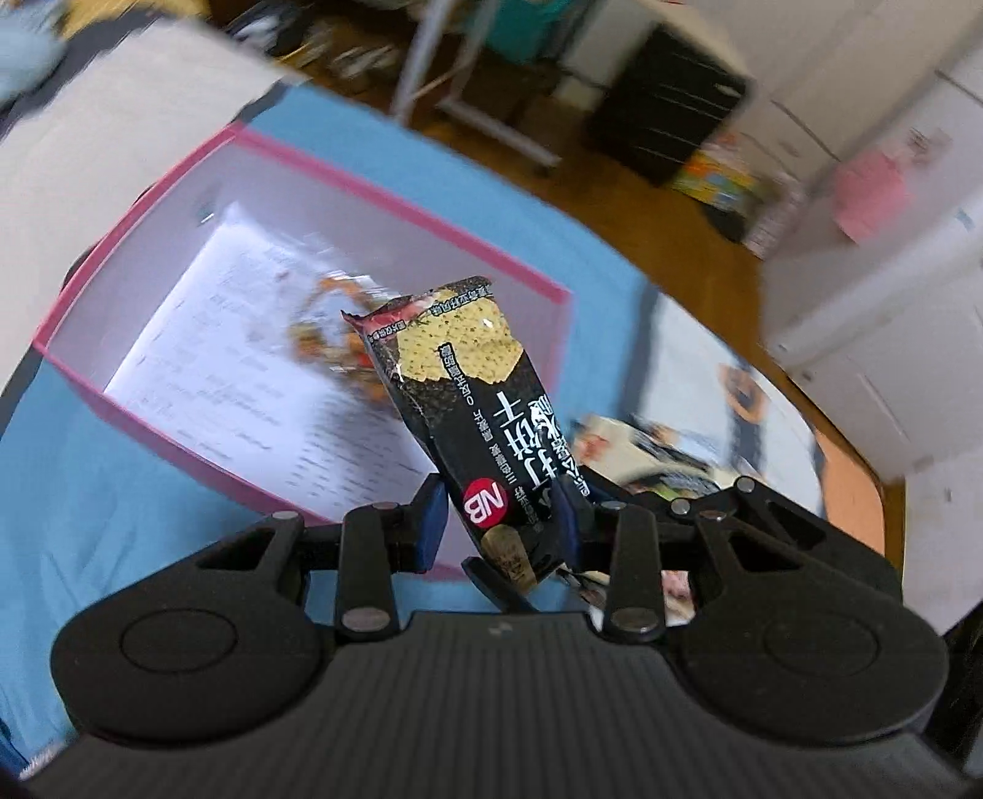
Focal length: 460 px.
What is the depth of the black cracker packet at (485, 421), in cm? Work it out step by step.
Actual size: about 4.6 cm
Edge pixels: (429, 454), (542, 388)
Size in pixels = sqrt((542 - 429)^2 + (454 - 388)^2) = 131 px
Distance from the camera = focal length * actual size / size in pixels = 460 * 4.6 / 131 = 16.2 cm
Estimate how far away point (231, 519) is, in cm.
24.9
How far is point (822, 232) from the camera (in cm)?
112.1
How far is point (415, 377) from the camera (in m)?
0.145
